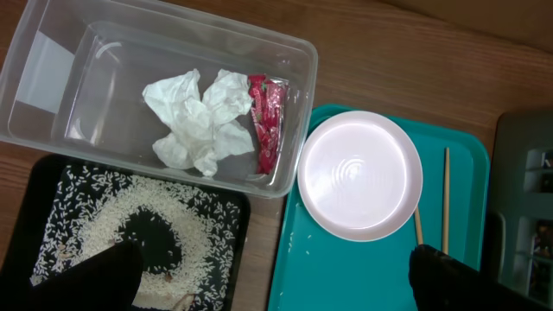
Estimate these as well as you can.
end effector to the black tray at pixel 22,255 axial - 19 cm
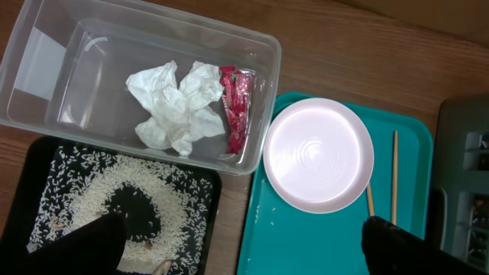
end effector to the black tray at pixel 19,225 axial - 19 cm
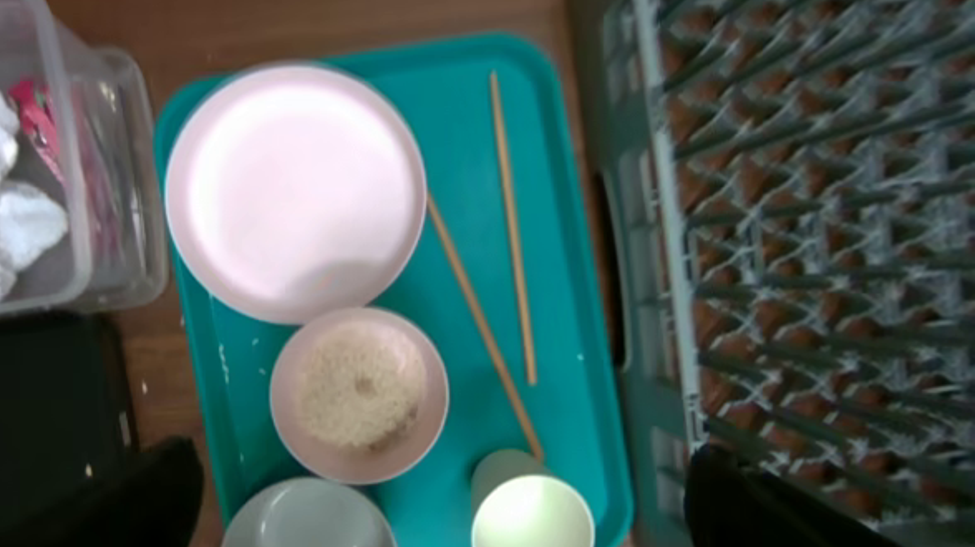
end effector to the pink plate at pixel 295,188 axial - 32 cm
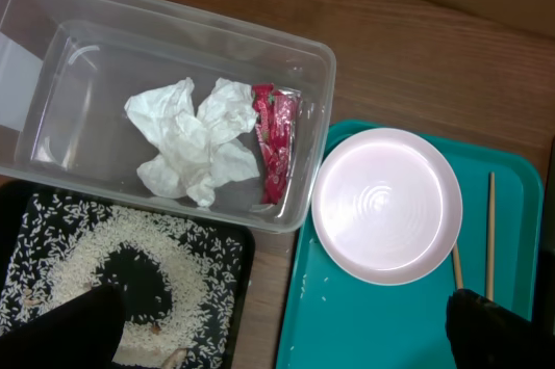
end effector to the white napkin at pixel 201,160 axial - 26 cm
